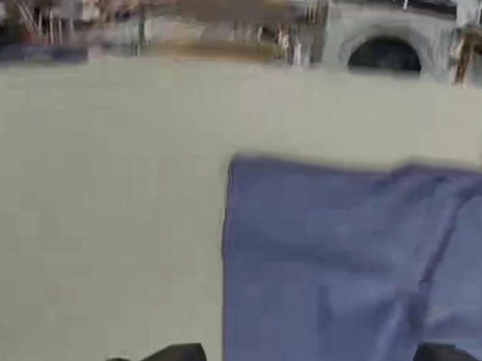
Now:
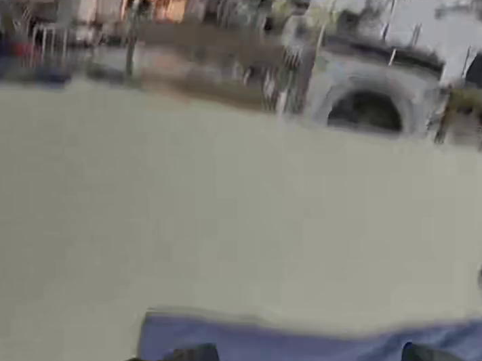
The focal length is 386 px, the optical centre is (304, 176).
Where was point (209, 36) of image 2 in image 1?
[215, 4]
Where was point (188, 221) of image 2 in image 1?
[224, 171]
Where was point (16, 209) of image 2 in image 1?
[53, 179]
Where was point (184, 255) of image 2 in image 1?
[224, 202]
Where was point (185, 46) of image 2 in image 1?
[192, 16]
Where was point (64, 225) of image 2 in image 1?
[103, 188]
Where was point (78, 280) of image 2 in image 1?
[123, 236]
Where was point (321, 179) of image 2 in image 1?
[348, 124]
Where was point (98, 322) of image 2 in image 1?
[148, 272]
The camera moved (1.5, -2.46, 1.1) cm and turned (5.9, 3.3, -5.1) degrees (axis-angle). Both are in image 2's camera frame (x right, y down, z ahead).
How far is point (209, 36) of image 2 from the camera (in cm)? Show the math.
Match in image 1: (215, 4)
Lens distortion: too large to triangulate
Estimated depth ≈ 155.2 cm
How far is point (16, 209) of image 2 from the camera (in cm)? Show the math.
Match in image 1: (53, 179)
Lens distortion: too large to triangulate
Estimated depth ≈ 40.6 cm
